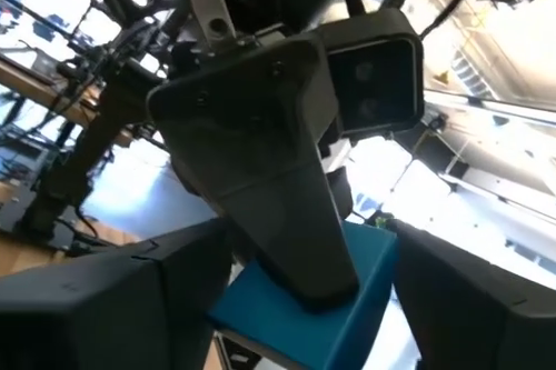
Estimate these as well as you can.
Estimate the gripper-frame move that brings the fingertips to the small solid blue block. Roughly is fine.
right: 0 centimetres, down: 1 centimetre, back: 3 centimetres

